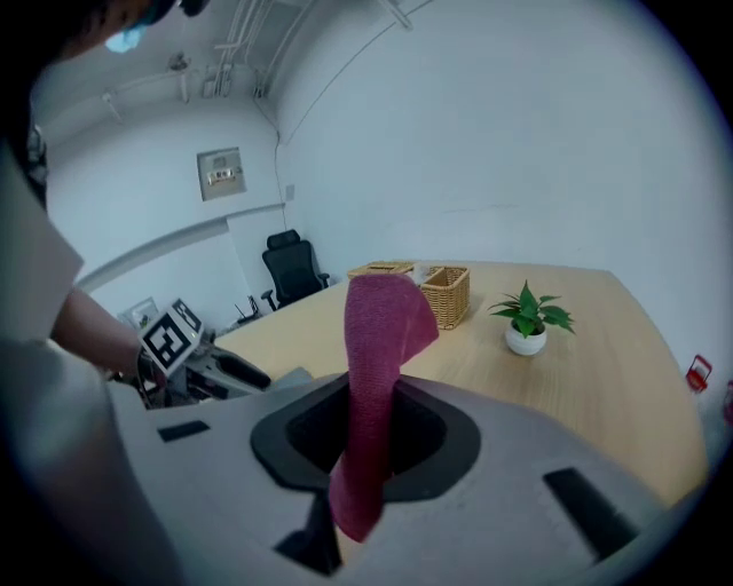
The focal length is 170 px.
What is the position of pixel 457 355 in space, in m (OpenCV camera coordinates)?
(0.145, 0.108, 0.248)

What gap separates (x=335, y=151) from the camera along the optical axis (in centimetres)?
111.7

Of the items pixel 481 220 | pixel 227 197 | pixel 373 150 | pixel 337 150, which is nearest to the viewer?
pixel 481 220

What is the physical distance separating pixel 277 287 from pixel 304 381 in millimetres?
1809

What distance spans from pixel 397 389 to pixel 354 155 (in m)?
1.342

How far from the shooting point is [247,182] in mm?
1609

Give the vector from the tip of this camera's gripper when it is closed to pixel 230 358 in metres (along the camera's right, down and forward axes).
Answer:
(-0.223, 0.066, 0.127)

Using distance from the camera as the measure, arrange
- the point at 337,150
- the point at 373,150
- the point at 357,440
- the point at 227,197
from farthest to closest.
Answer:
the point at 227,197 > the point at 337,150 > the point at 373,150 > the point at 357,440

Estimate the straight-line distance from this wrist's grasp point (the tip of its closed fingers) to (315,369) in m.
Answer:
0.218

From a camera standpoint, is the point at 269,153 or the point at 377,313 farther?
the point at 269,153

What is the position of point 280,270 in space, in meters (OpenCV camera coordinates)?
(-0.980, -0.196, 1.809)

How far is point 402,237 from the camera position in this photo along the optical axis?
1.004 meters

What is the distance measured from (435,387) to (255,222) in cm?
232.2

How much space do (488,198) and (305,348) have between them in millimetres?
857

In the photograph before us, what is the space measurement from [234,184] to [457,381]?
8.171 ft

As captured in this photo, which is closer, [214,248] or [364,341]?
[364,341]

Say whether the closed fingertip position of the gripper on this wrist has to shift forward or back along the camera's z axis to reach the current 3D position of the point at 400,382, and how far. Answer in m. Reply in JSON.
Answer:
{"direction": "back", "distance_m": 0.019}

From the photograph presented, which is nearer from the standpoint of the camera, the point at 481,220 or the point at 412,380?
the point at 412,380

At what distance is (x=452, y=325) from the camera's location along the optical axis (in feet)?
1.015

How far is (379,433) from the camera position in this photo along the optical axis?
8.1cm

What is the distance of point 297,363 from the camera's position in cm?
30.7

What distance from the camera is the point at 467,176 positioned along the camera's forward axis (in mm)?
613

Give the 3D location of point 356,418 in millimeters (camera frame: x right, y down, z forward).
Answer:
(-6, 73, 82)

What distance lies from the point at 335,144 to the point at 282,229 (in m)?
1.259

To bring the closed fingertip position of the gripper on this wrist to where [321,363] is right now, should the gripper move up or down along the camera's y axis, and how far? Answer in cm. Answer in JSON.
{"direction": "down", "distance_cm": 8.6}

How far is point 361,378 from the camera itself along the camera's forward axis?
8.5 centimetres

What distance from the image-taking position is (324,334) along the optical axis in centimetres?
39.0
